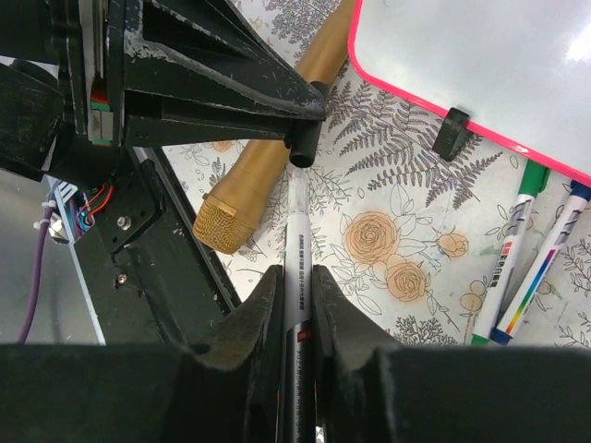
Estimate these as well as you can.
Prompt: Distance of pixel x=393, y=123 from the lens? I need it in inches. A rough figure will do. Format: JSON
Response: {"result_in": 12}

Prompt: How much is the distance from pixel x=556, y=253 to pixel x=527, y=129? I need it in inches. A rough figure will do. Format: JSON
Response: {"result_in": 3}

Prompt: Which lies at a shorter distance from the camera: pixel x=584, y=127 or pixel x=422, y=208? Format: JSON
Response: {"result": "pixel x=584, y=127"}

